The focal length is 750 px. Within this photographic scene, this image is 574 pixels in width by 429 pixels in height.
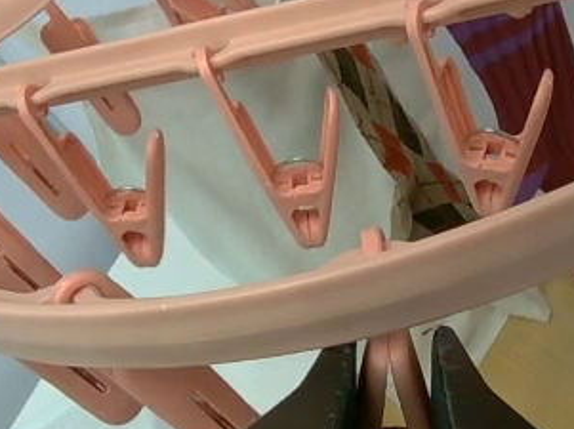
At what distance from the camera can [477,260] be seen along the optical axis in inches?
4.59

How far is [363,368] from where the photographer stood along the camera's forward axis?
0.413 ft

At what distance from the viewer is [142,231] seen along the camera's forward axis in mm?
213

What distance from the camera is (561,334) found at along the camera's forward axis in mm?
597

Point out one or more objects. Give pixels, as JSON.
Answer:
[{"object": "outer ring", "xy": [422, 273]}]

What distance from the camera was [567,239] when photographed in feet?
0.38

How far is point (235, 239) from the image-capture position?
1.663 ft

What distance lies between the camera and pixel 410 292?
0.12 meters

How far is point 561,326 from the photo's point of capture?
1.978ft
